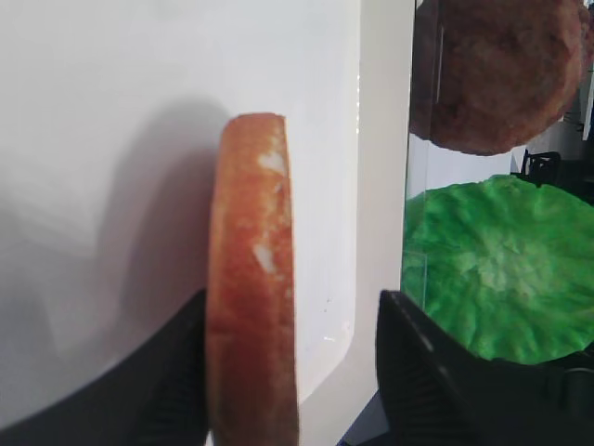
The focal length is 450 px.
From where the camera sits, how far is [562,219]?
0.24m

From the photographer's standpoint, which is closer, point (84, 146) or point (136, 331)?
point (84, 146)

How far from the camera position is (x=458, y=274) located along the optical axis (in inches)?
10.57

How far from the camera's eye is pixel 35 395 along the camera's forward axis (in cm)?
11.6

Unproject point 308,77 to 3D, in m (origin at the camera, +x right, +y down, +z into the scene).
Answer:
(0.004, -0.052, 0.190)

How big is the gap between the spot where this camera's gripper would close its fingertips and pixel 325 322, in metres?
0.12

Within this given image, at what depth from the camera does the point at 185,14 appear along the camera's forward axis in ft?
0.45

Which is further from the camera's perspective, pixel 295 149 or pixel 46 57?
pixel 295 149

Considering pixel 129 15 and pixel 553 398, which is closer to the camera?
pixel 129 15

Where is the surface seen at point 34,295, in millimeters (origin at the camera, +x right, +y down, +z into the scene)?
(-65, 23, 112)

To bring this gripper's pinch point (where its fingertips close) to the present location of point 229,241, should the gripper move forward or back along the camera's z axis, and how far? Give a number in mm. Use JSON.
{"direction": "back", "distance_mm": 22}

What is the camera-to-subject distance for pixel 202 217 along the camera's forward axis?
0.15m

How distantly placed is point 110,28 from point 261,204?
0.06 meters

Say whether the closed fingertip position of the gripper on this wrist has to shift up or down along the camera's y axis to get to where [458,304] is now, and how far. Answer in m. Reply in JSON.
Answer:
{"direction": "down", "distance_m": 0.033}

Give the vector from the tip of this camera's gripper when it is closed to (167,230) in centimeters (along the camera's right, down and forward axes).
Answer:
(-4.2, -1.9, 2.2)

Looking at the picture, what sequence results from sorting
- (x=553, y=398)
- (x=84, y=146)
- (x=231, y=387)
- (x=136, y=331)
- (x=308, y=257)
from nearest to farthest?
1. (x=231, y=387)
2. (x=84, y=146)
3. (x=136, y=331)
4. (x=308, y=257)
5. (x=553, y=398)

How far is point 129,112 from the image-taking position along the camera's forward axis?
126mm

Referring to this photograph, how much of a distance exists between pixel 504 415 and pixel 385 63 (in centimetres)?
18.0

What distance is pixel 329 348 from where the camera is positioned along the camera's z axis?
0.24 metres

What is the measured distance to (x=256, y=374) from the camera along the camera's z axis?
0.304ft

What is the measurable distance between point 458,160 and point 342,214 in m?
0.17

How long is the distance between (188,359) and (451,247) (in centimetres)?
21.1

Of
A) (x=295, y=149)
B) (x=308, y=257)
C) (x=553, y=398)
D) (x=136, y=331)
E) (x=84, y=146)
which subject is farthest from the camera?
(x=553, y=398)

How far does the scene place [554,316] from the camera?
25.0 centimetres

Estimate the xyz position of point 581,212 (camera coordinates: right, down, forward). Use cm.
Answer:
(14.2, 0.5, 23.1)

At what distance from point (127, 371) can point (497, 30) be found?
8.21 inches

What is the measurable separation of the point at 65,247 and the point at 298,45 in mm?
114
